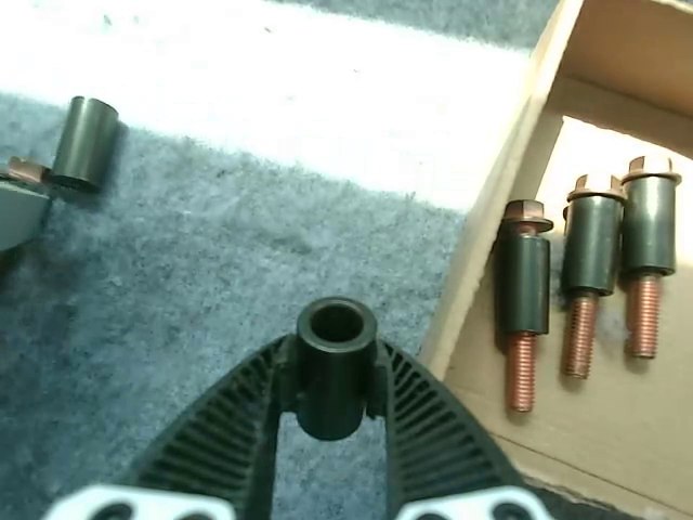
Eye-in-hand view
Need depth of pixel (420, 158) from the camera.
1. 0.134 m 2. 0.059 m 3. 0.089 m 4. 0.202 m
4. 0.202 m
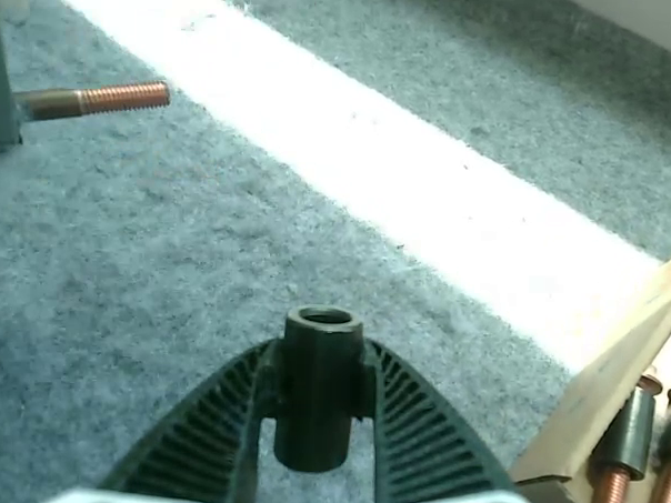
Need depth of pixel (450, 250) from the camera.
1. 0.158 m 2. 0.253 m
2. 0.253 m
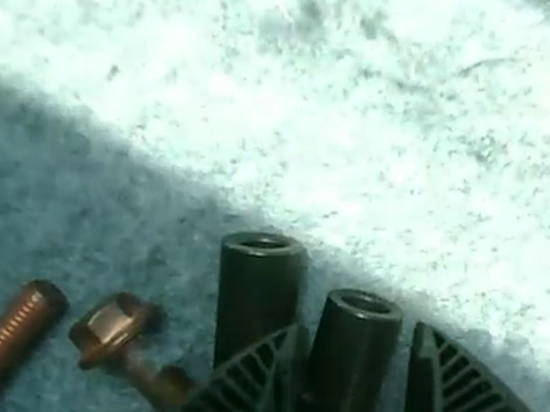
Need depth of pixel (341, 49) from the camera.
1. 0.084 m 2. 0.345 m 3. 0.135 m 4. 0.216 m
3. 0.135 m
